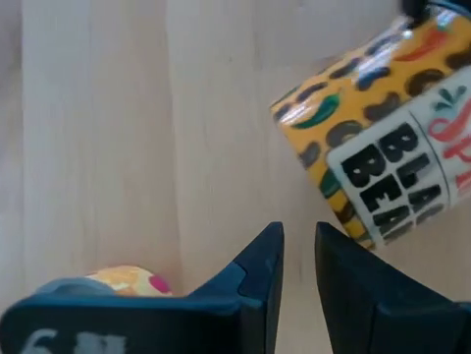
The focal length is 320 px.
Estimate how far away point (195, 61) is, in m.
0.163
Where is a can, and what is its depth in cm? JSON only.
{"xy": [409, 123], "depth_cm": 8.0}
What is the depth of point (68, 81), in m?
0.177
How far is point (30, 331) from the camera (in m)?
0.037
